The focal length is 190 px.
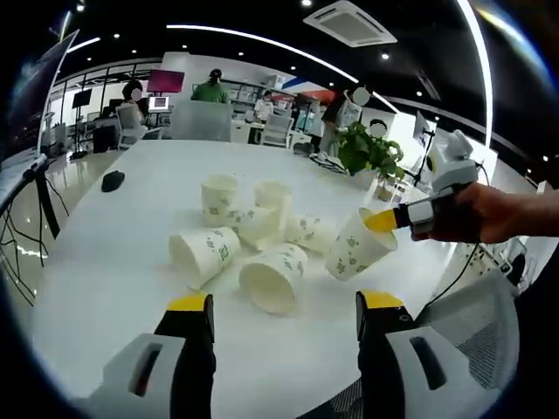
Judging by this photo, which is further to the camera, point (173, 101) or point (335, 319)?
point (173, 101)

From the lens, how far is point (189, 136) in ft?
3.635

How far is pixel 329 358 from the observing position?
0.538 ft

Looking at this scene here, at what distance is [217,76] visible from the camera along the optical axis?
175.8 cm

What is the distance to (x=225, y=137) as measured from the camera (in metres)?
1.251

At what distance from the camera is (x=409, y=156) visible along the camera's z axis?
4.314m

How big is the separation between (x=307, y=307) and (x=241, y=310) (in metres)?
0.092

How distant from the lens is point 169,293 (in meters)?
0.189

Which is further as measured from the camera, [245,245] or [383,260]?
[383,260]

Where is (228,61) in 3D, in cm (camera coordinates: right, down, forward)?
(-144.5, -380.1, 348.2)

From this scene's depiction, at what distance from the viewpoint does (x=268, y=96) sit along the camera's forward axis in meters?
3.742

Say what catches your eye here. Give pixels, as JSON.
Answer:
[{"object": "white table", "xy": [113, 262]}]

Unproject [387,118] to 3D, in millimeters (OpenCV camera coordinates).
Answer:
(3453, -3017, 4933)

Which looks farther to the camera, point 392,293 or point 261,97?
point 261,97

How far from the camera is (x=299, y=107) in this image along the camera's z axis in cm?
367.6

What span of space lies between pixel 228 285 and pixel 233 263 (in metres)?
0.043

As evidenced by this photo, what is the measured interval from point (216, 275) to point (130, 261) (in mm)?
145

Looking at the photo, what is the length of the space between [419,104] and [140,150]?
5848 mm
